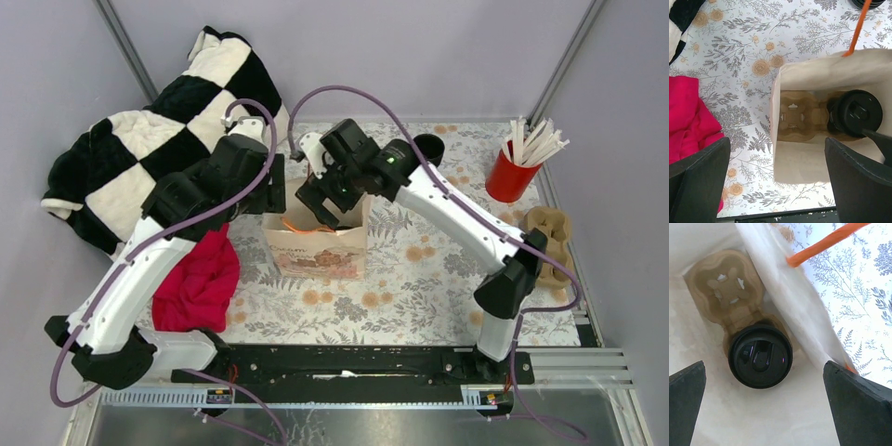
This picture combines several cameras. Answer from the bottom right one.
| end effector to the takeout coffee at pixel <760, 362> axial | 7 cm. |
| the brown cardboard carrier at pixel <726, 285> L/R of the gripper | Left. |
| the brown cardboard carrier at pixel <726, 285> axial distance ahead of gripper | 21 cm. |
